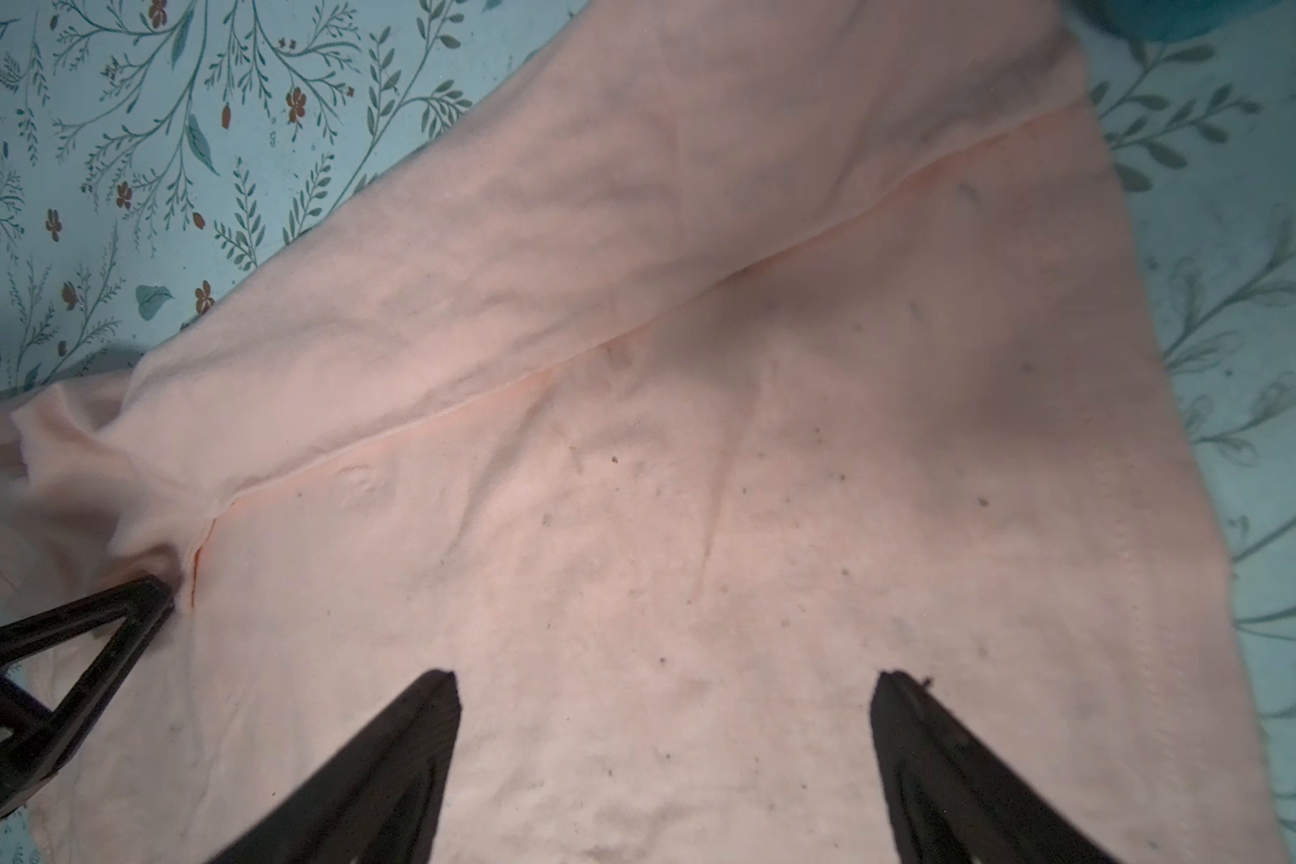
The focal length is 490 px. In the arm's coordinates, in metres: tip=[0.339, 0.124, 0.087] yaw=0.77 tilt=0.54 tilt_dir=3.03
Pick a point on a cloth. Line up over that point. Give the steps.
Cloth: at (655, 427)
Where the gripper would land: (740, 566)
Offset right in the picture: about -0.030 m
Offset up in the picture: about 0.043 m
Picture right, in the arm's axes = (cos(yaw), sin(yaw)) = (cos(0.77), sin(0.77)) = (0.718, 0.696)
Picture up, in the arm's axes = (-sin(yaw), cos(yaw)) = (-0.696, 0.718)
Move = offset right * picture right + offset up * picture up = -0.030 * (0.718, 0.696) + 0.043 * (-0.696, 0.718) = (-0.051, 0.010) m
Goal = tip + move = (0.339, 0.124) + (-0.051, 0.010) = (0.288, 0.134) m
Distance to move = sqrt((-0.051)^2 + 0.010^2) = 0.052 m
Already lined up (within 0.02 m)? 0.052 >= 0.02, so no
